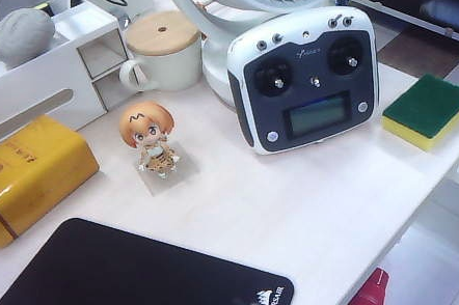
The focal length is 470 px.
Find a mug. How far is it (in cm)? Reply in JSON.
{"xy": [176, 71], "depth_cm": 66.2}
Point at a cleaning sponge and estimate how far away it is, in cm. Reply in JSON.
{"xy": [427, 111], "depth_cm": 58.1}
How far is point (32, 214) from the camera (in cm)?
52.5
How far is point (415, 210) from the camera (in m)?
0.51
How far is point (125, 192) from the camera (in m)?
0.56
